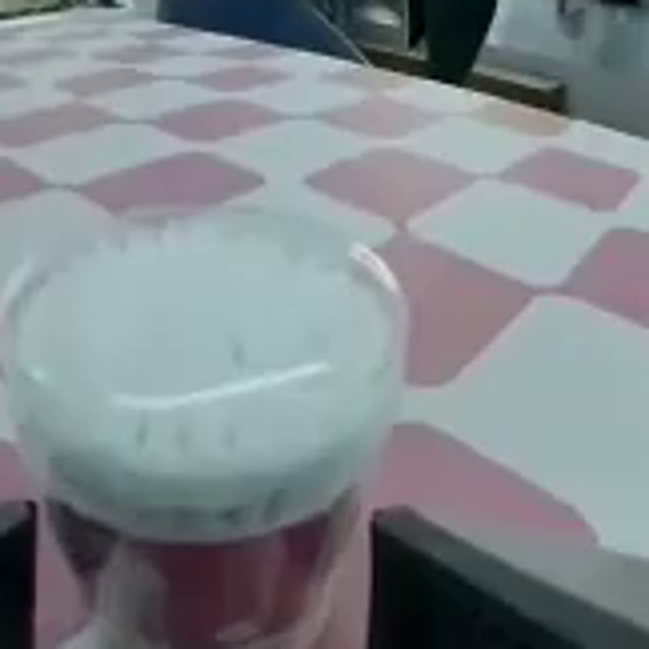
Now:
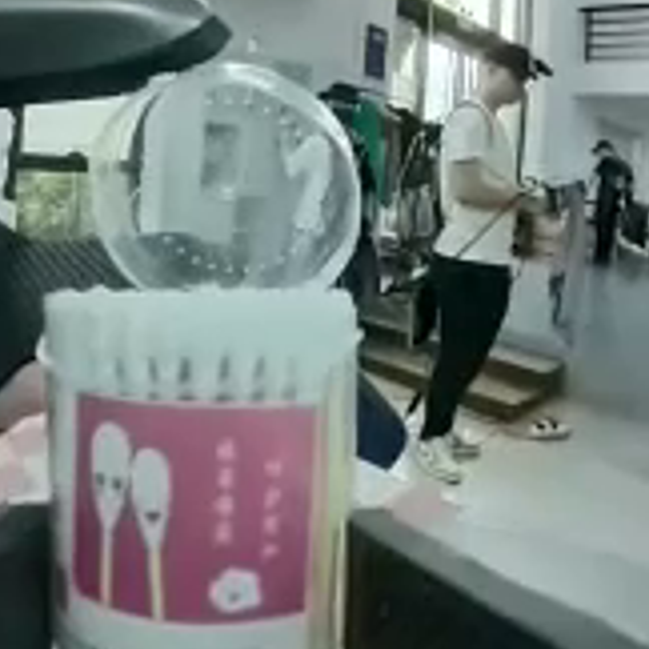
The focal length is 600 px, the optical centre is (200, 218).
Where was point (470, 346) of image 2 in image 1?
[462, 37]
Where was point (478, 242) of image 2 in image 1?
out of view
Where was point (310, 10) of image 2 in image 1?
out of view
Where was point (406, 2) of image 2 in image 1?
out of view
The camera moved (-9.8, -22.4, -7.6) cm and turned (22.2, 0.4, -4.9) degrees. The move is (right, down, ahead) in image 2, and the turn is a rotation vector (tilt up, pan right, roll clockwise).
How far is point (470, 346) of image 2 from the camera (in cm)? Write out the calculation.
Match in image 1: (462, 37)
Lens distortion: too large to triangulate
Estimated depth ≈ 223.2 cm
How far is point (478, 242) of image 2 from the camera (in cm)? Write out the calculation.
Match in image 1: out of view, so can't triangulate
Estimated depth ≈ 210.6 cm
